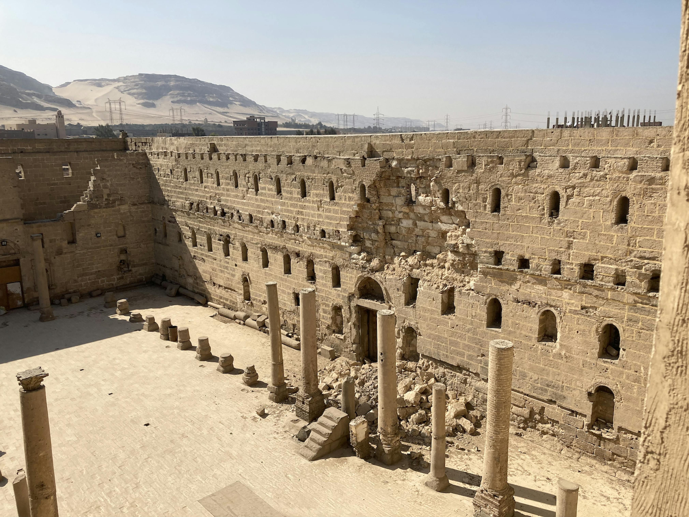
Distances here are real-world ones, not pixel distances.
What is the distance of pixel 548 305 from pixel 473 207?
2.78m

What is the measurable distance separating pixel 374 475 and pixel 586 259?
6.17 metres

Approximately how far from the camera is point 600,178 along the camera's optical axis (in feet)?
32.8

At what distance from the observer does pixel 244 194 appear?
19.0 m

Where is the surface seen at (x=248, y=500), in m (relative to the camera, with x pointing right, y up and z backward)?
(-1.88, -4.72, -10.04)

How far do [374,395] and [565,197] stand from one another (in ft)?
21.9

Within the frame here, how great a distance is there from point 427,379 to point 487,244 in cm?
394

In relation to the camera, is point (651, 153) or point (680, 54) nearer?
point (680, 54)

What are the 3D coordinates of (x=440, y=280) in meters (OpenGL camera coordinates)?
(2.44, -0.57, -13.05)

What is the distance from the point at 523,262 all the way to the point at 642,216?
2650 mm

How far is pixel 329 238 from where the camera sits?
15711 mm

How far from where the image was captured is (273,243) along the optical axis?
1806 cm

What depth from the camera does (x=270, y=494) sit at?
1022 cm

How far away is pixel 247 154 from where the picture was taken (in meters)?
18.4

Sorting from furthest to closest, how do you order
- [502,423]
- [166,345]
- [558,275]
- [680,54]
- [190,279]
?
[190,279] → [166,345] → [558,275] → [502,423] → [680,54]

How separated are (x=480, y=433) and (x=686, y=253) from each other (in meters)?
10.1

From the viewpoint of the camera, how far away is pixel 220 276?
69.3ft

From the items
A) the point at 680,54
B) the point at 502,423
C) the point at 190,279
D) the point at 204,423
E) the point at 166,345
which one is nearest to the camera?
the point at 680,54

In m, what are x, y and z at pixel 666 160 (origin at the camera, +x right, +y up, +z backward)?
(5.74, 1.74, -9.16)

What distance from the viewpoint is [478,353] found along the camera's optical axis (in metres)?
12.4

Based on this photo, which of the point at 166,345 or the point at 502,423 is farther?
the point at 166,345

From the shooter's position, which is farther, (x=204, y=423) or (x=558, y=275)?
(x=204, y=423)

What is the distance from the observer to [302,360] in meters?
13.0
